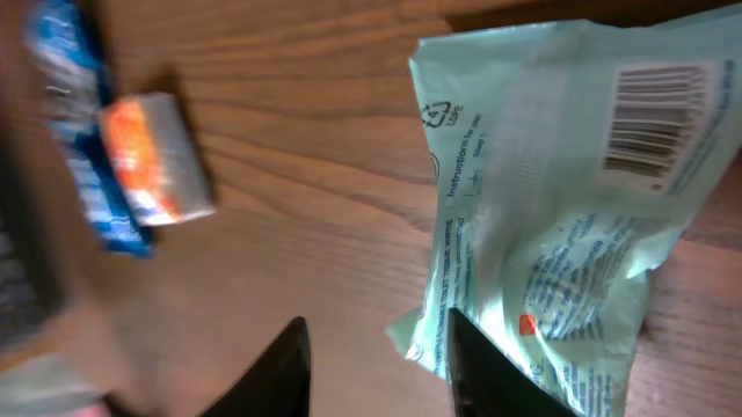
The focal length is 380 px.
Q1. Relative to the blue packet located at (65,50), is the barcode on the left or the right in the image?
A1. Right.

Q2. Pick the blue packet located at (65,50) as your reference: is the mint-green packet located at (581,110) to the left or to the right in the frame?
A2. Right.

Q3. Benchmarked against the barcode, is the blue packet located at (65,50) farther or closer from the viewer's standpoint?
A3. Farther.

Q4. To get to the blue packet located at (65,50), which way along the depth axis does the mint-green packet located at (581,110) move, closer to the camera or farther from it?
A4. Farther.

